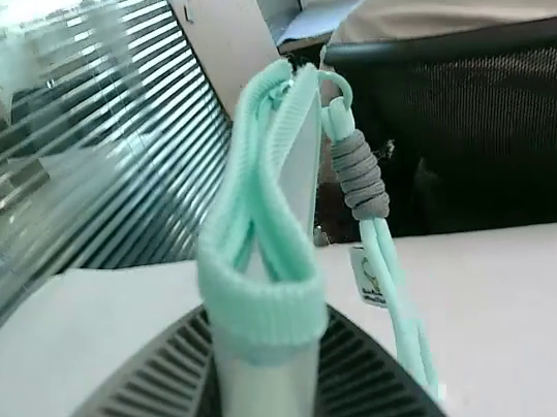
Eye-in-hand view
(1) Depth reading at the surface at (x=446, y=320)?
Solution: 340 mm
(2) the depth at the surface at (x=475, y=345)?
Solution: 315 mm
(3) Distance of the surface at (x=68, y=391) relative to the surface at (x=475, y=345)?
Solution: 367 mm
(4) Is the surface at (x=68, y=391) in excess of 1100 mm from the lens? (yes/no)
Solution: no
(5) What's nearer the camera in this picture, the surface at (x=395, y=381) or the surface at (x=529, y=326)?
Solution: the surface at (x=395, y=381)
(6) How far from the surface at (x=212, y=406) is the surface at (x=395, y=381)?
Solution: 37 mm
